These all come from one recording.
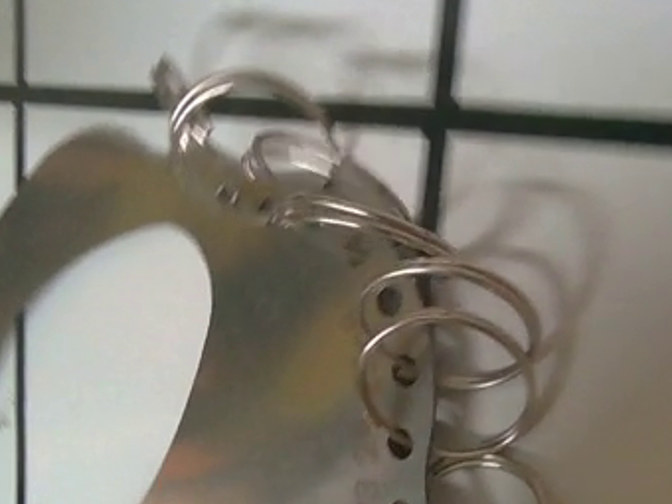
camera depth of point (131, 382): 149 mm
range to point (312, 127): 118 mm
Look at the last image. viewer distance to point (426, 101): 105 mm
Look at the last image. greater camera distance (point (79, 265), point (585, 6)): Point (79, 265)
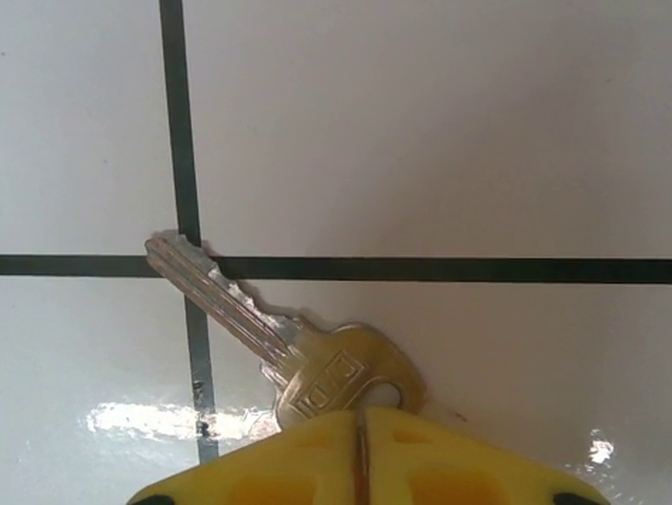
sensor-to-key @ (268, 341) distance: 97 mm
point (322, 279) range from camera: 94 mm
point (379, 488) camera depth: 66 mm
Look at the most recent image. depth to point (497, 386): 93 mm
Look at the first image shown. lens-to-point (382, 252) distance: 108 mm
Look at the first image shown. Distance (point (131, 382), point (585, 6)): 103 mm
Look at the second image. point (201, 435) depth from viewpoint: 105 mm
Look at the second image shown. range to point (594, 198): 83 mm
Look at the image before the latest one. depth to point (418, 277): 104 mm
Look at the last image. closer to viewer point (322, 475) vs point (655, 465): Point (322, 475)
